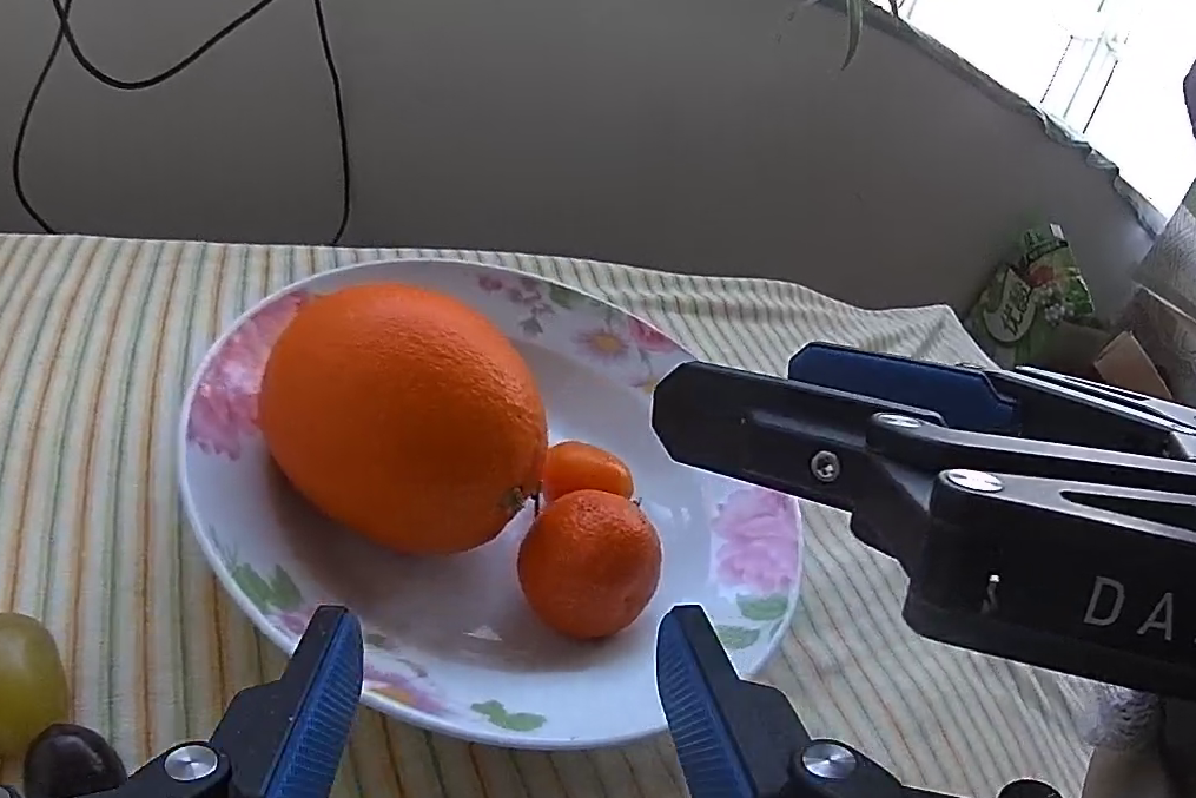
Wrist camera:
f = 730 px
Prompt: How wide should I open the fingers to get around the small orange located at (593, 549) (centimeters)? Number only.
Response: 3.5

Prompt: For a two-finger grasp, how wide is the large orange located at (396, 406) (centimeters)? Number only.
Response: 7.2

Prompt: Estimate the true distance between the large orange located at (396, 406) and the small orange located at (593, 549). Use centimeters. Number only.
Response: 5.7

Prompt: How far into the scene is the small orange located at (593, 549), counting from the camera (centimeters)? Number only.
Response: 16.9

